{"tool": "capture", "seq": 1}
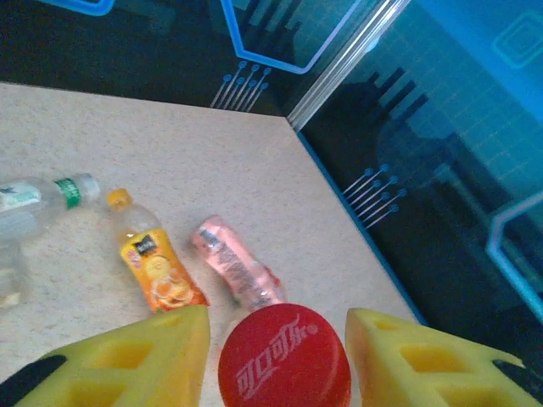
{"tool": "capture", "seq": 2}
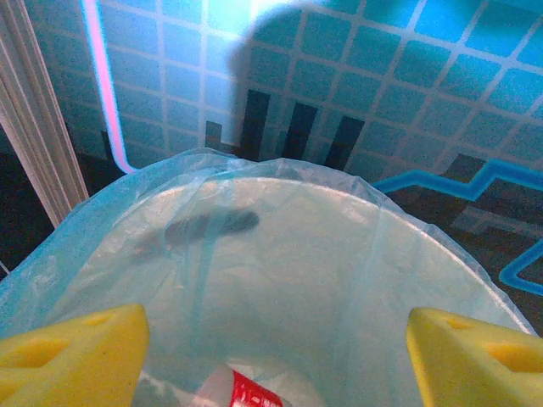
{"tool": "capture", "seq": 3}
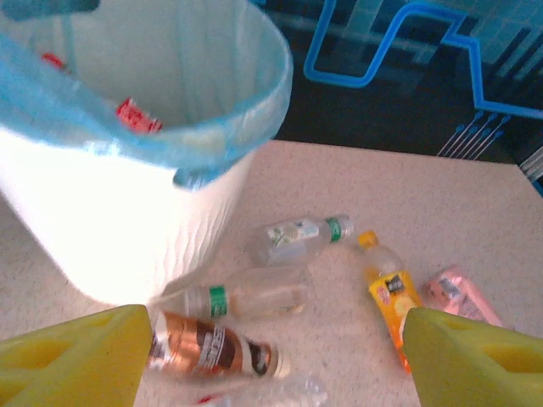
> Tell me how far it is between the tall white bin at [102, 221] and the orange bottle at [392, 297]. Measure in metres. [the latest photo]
0.376 metres.
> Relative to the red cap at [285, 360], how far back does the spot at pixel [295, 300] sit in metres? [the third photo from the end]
0.484 metres.
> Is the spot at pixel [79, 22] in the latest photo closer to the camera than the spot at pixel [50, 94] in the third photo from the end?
Yes.
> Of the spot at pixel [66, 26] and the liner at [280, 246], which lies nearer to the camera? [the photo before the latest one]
The liner at [280, 246].
